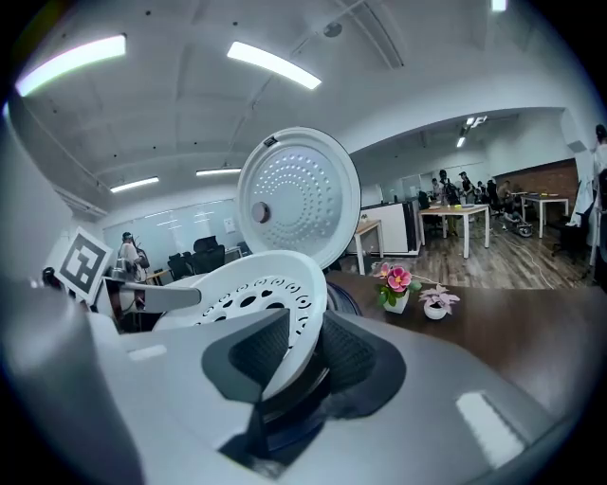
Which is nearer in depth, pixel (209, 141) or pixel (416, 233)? Pixel (416, 233).
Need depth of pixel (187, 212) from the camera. 365 centimetres.
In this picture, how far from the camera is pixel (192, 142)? 265 centimetres.
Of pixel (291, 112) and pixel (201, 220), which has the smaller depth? Pixel (291, 112).
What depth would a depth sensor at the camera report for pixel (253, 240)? 30 centimetres.
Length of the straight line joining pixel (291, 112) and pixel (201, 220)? 404 centimetres.
